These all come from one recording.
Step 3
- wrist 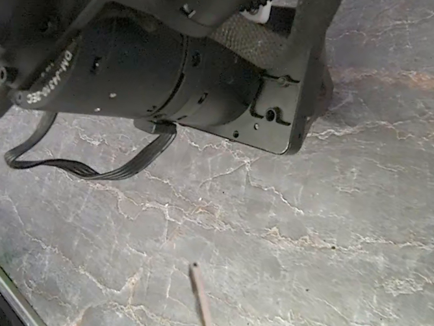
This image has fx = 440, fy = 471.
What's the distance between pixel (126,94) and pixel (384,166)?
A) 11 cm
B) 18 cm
B
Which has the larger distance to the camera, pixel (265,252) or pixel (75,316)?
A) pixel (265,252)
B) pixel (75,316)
B
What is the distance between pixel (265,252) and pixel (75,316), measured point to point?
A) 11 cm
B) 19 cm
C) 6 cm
B
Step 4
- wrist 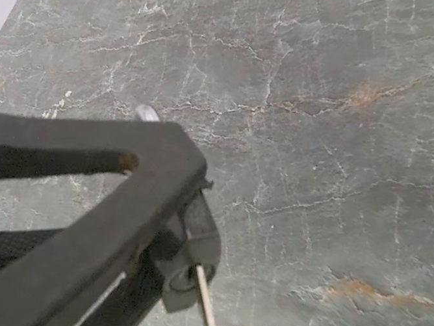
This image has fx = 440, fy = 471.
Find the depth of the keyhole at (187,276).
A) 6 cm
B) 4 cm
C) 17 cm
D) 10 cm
D
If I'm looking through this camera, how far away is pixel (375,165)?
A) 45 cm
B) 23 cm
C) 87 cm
B
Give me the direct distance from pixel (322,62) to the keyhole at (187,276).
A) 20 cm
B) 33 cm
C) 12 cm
A
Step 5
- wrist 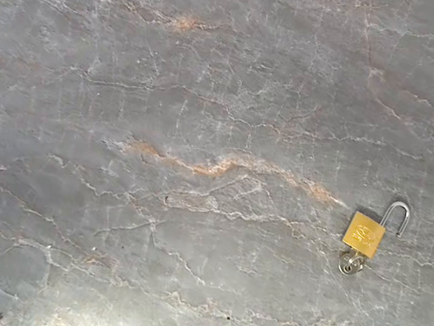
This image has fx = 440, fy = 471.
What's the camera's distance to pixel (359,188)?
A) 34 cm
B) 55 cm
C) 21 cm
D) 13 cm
A
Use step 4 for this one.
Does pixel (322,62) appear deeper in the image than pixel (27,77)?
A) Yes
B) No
B
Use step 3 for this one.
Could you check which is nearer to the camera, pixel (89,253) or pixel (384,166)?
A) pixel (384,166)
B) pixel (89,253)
A
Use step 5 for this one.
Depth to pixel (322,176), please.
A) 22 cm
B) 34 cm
B
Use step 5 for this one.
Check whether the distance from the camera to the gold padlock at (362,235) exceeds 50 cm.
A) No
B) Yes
A
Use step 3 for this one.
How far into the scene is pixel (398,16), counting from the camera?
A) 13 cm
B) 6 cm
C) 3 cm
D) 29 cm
D
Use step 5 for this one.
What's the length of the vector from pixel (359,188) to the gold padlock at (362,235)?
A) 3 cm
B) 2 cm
A
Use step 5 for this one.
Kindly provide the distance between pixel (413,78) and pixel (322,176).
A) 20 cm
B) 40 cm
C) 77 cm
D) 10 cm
D
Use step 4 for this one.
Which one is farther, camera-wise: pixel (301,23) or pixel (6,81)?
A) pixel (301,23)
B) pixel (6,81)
B
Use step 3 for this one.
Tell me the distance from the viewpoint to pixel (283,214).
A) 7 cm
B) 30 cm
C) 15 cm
B
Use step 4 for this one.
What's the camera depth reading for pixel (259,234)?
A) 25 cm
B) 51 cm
A
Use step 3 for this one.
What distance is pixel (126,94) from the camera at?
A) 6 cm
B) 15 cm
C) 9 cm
B
